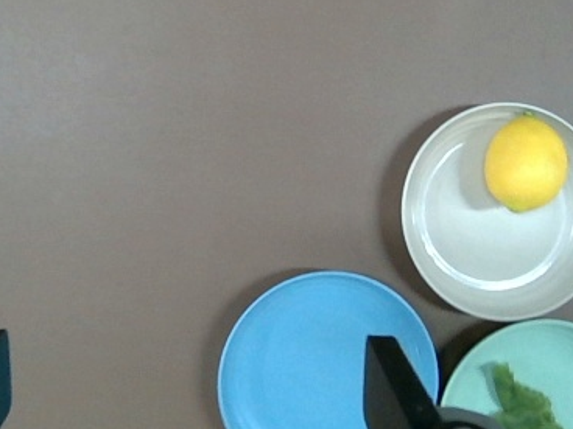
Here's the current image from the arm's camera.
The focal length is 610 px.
Input: how far between the lemon at (525, 160) and the lettuce at (531, 412)
I need it in centimeters.
Output: approx. 23.9 centimetres
